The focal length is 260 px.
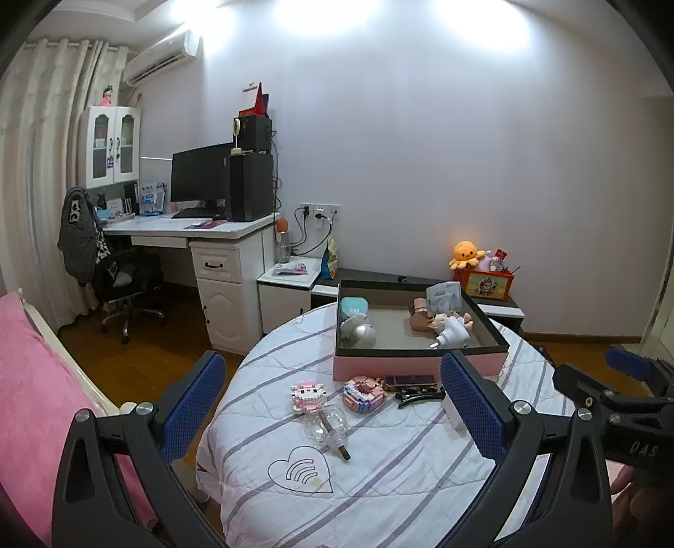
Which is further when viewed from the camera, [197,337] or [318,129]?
[197,337]

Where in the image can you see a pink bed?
[30,380]

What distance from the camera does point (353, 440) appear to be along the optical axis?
0.262 m

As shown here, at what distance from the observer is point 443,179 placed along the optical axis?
1.326 metres

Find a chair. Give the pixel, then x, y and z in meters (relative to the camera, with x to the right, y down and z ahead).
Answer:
[145,275], at (-1.283, -0.018, 1.465)

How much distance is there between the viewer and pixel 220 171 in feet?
4.660

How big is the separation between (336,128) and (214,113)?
2.998 ft

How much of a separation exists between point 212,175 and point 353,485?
1.694m

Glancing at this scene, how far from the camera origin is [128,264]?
1383 millimetres

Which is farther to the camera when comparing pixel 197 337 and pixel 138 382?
pixel 197 337

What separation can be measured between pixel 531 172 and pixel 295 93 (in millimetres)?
1558

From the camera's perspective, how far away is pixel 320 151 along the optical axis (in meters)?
1.420

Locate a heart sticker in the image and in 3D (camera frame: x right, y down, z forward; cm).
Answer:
[301,470], at (-3.1, 20.5, 21.9)

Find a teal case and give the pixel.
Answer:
(353, 306)

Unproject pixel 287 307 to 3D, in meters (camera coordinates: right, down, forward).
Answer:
(-0.238, 0.160, 1.393)

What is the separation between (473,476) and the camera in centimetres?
19.4

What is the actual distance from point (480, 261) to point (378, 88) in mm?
1156

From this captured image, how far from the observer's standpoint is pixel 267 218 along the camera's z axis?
1421 millimetres

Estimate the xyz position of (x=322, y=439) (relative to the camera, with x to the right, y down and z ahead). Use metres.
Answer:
(-0.010, 0.189, 0.260)

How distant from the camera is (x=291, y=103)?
1.335 metres

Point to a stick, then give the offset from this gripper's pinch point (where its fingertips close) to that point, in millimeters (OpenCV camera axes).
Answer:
(330, 429), offset (0, 149, 145)
